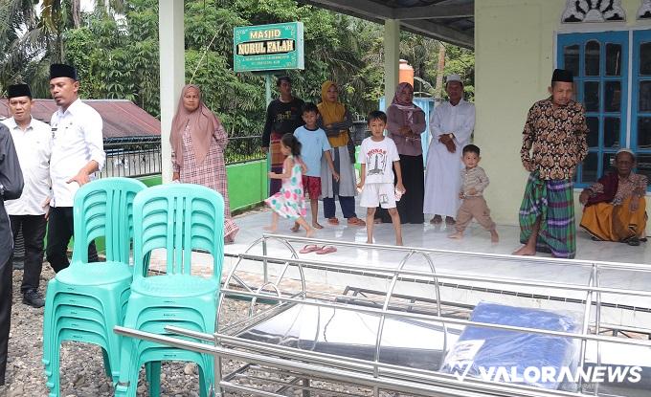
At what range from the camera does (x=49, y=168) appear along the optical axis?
5.90m

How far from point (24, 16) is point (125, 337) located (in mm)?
24165

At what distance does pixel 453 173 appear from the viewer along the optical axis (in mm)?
7809

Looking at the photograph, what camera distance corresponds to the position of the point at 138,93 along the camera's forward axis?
20344mm

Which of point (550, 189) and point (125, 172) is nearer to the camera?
point (550, 189)

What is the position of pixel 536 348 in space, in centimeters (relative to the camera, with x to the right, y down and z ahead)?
(81, 58, 274)

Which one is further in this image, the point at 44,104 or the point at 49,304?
the point at 44,104

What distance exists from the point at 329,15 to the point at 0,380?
733 inches

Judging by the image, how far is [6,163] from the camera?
4.05 metres

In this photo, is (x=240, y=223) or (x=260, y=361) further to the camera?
(x=240, y=223)

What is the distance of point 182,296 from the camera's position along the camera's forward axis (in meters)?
3.36

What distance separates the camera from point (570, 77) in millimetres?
5477

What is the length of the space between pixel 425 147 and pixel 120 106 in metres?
7.47

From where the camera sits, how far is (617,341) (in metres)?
2.29

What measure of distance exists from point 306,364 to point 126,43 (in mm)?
19293

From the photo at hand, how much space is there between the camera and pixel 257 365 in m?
3.27

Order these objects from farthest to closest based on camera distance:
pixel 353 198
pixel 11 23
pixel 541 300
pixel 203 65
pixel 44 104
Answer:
pixel 11 23 > pixel 203 65 > pixel 44 104 > pixel 353 198 > pixel 541 300

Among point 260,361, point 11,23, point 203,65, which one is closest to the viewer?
point 260,361

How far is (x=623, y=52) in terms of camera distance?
23.3 ft

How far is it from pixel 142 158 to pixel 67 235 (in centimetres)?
323

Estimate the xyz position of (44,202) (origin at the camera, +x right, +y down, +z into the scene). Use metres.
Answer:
(-2.36, 0.03, 5.97)

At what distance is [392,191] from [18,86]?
3385 mm

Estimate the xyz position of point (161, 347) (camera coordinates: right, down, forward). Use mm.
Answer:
(-774, 704, 3357)
